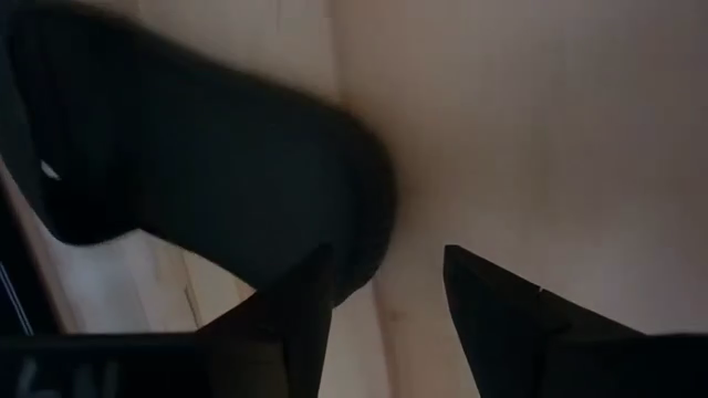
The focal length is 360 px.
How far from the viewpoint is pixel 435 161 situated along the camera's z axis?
0.470ft

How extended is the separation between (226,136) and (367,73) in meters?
0.07

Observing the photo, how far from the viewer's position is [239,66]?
173 millimetres

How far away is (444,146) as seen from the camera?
140 mm

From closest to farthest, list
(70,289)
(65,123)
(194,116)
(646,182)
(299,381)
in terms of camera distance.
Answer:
1. (299,381)
2. (646,182)
3. (194,116)
4. (65,123)
5. (70,289)

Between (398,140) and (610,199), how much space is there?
0.08 metres

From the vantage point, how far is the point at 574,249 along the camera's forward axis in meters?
0.13

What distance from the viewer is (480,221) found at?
142mm

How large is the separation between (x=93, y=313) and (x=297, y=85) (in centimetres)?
30.3

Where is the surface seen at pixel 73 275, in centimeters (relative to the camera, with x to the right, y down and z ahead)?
(-25.2, 6.5, 31.5)

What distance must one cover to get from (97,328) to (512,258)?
1.185 feet

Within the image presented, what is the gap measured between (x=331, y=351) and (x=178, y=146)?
137 mm

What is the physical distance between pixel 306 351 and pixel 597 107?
11.5cm

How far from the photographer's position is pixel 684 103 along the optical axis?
4.14 inches

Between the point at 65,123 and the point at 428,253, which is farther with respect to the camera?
the point at 65,123

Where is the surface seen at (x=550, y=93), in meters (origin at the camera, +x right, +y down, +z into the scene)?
(0.065, -0.037, 0.120)

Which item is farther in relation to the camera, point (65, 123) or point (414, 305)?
point (65, 123)

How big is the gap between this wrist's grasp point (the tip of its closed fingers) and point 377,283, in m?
0.07

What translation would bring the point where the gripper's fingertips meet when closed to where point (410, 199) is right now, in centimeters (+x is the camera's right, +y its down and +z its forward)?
(1.3, -2.0, 4.3)

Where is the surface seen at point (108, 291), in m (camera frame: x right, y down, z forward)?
(-0.205, 0.074, 0.294)

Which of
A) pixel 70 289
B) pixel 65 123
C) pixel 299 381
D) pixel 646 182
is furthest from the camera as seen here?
pixel 70 289

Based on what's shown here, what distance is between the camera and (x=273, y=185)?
6.47 inches

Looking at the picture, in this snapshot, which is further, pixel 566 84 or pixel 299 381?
pixel 566 84

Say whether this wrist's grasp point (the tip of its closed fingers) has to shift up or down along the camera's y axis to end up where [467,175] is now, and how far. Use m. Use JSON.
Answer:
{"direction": "up", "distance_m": 0.030}

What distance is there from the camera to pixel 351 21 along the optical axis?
0.14 m

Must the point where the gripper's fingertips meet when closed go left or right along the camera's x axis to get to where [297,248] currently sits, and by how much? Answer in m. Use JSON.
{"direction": "left", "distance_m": 0.038}

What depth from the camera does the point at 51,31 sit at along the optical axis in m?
0.20
